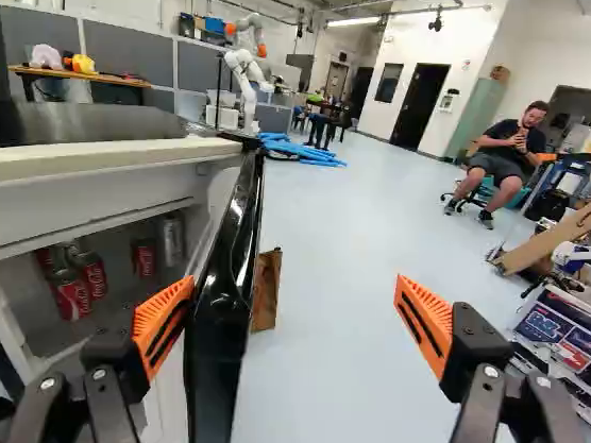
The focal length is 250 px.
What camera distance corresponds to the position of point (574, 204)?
3544mm

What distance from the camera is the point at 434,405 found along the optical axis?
949 mm

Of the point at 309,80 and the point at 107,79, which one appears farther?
the point at 309,80

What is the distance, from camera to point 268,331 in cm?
107.6

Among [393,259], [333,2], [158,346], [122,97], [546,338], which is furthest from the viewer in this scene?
[333,2]

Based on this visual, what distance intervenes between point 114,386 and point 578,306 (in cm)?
147.5

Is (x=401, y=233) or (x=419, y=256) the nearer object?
(x=419, y=256)

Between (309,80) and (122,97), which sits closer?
(122,97)

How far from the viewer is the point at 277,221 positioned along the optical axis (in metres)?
1.997

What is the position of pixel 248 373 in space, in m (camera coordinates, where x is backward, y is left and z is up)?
(-0.909, 0.172, -0.554)

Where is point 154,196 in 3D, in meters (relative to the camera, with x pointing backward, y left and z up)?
(-0.500, 0.279, 0.050)

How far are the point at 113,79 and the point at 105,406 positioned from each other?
10.239 feet

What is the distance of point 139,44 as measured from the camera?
261.2 cm

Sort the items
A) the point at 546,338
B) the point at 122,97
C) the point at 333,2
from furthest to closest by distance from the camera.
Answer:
the point at 333,2 > the point at 122,97 > the point at 546,338

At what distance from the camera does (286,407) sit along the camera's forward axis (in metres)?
0.825

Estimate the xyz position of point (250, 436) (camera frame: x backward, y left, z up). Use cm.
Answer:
(-73.5, 13.4, -64.0)

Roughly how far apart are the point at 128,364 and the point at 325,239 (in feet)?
5.946

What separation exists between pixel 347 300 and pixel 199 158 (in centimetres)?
115.5

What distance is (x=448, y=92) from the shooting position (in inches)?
239.25

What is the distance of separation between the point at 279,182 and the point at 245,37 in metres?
2.283

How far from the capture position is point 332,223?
2.161 m

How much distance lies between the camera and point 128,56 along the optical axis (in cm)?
260.8

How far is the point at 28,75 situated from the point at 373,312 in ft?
10.629
